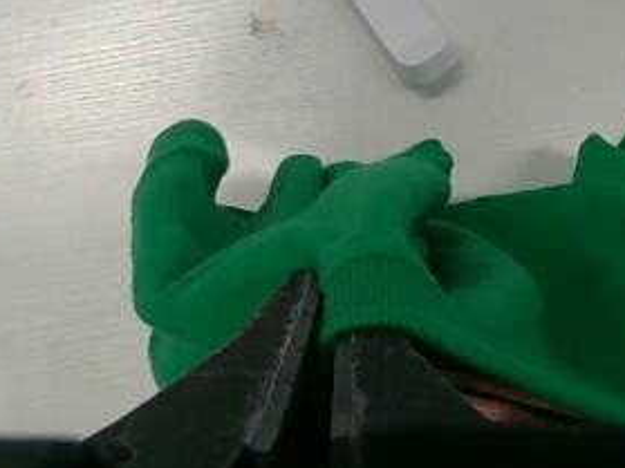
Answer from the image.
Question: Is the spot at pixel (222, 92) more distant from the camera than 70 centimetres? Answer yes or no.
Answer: No.

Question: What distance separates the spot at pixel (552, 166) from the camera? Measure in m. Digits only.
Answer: 0.466

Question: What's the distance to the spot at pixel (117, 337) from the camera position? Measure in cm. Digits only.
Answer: 47.9

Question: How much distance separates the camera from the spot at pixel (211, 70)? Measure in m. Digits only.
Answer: 0.476

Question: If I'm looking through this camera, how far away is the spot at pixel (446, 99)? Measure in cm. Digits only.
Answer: 46.9

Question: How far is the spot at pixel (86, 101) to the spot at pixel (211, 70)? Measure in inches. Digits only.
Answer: 2.8

